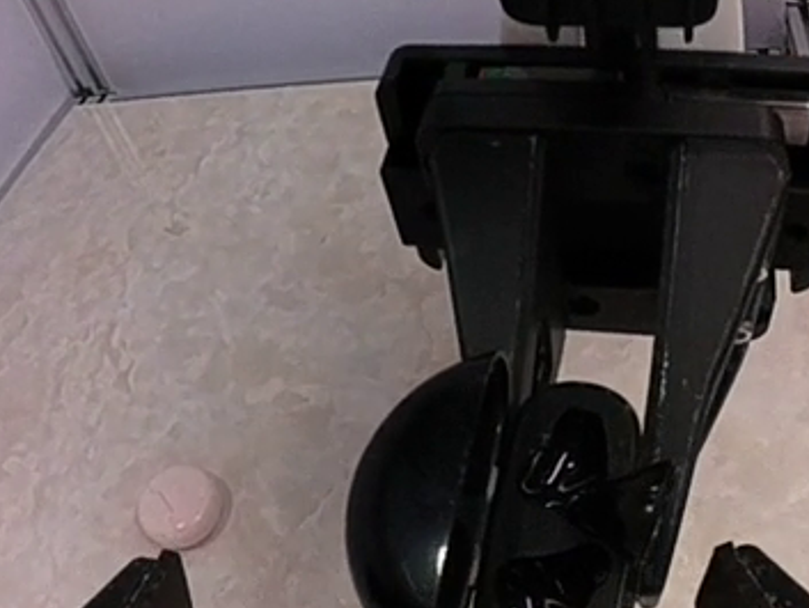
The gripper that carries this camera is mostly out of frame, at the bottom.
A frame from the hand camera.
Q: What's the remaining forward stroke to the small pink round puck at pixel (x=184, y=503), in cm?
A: 23.0cm
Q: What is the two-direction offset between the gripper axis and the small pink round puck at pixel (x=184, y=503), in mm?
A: 136mm to the left; 241mm down
